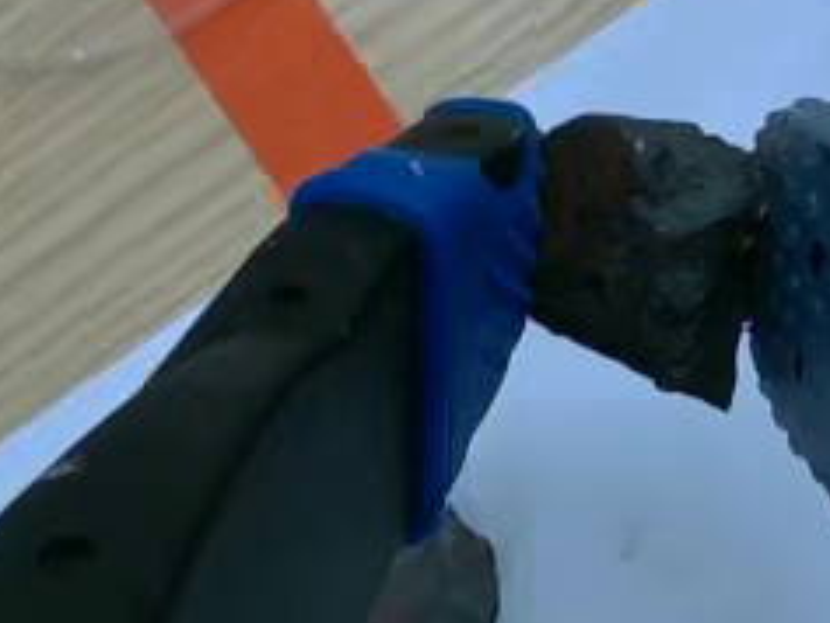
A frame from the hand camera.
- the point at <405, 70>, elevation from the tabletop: 0.0 centimeters
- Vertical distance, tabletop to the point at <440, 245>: 7.5 centimeters
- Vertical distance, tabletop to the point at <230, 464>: 10.7 centimeters
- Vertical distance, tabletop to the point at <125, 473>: 10.7 centimeters
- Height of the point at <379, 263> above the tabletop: 8.3 centimeters
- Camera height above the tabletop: 19.6 centimeters
